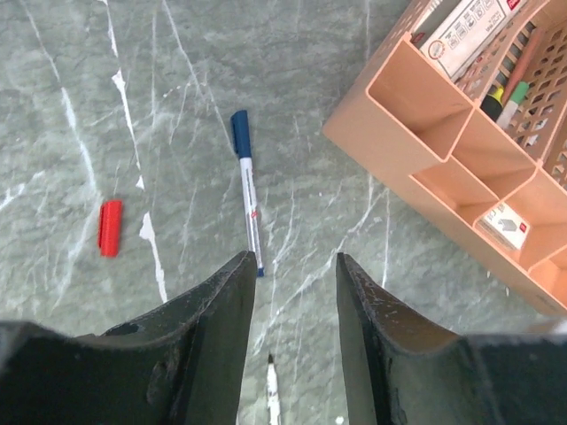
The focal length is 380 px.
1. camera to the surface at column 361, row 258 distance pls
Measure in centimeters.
About 35.3 centimeters.
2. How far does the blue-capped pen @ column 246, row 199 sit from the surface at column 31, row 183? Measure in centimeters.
About 15.5 centimeters.
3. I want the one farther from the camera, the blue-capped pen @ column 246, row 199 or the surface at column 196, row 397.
The blue-capped pen @ column 246, row 199.
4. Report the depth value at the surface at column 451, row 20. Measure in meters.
About 0.345 meters.
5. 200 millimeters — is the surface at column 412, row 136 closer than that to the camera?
No.
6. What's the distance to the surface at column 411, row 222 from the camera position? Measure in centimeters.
About 37.4 centimeters.
